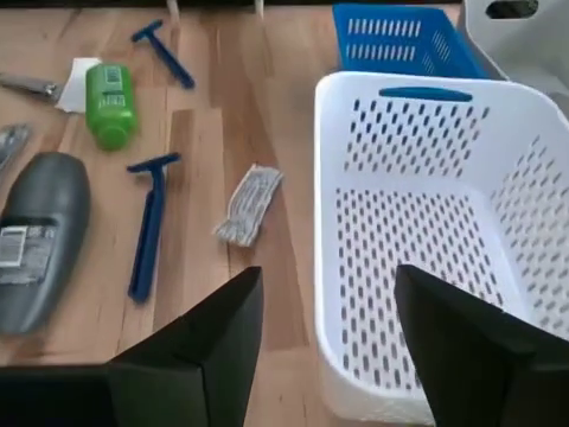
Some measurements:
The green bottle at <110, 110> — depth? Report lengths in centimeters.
30.8 centimeters.
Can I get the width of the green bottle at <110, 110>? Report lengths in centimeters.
3.7 centimeters.
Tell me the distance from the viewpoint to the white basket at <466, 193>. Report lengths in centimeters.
29.8 centimeters.
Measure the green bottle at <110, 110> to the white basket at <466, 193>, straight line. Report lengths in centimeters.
28.9 centimeters.
